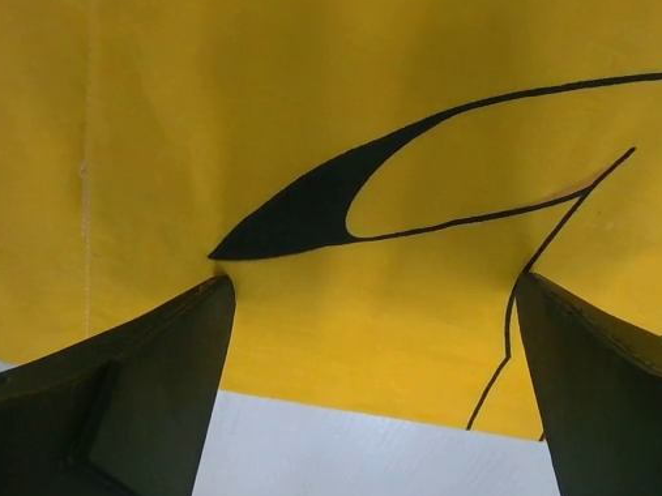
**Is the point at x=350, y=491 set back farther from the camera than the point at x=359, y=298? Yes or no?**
Yes

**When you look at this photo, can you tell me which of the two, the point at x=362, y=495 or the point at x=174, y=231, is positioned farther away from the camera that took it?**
The point at x=362, y=495

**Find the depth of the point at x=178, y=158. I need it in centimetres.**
12.2 cm

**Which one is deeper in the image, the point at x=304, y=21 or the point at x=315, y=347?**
The point at x=315, y=347

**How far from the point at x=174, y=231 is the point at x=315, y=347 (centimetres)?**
5.9 cm

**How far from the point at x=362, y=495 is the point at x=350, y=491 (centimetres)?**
0.7 cm

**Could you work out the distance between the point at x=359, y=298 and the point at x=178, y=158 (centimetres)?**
6.4 cm

